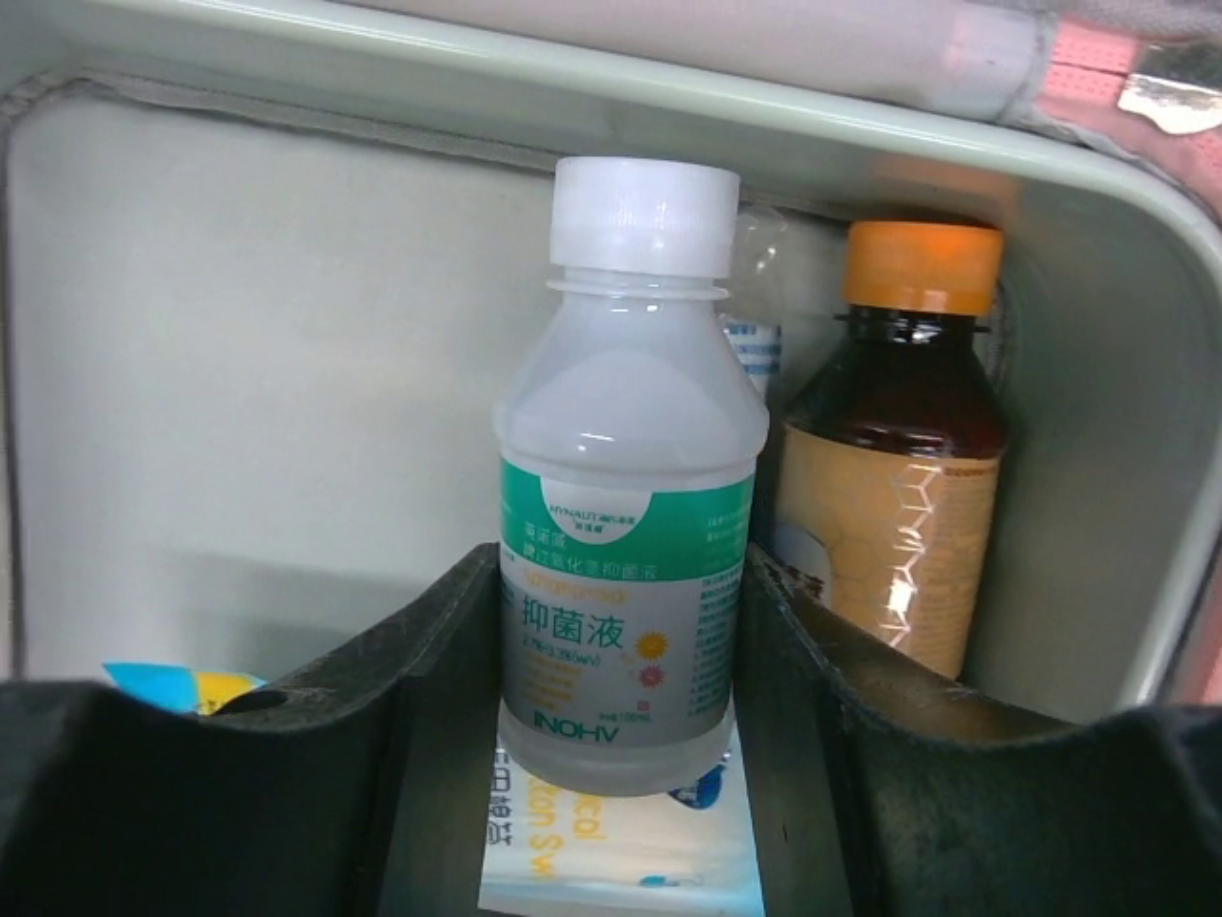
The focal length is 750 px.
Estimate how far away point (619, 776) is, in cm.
11.9
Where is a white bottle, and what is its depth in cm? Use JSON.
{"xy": [634, 419], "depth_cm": 10.5}
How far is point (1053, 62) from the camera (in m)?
0.090
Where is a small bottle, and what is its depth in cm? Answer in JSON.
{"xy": [898, 428], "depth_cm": 14.1}
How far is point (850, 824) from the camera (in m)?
0.068
